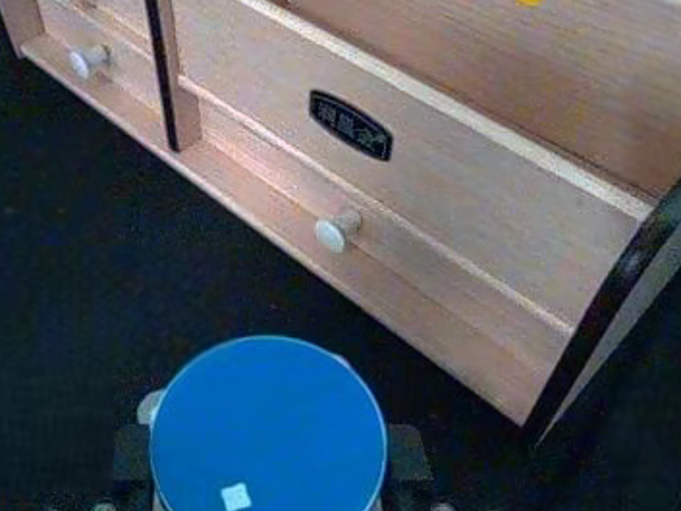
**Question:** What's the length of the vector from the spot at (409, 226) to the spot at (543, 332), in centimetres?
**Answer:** approx 4.7 centimetres

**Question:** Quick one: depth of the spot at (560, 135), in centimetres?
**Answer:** Estimated at 24.7 centimetres.

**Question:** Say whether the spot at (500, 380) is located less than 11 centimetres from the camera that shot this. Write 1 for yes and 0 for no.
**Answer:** 0

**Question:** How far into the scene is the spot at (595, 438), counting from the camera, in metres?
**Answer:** Depth: 0.241 metres.

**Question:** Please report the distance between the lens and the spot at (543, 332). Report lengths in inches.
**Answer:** That's 8.8 inches.

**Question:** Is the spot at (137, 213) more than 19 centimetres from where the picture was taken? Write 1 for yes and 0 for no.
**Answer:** 1

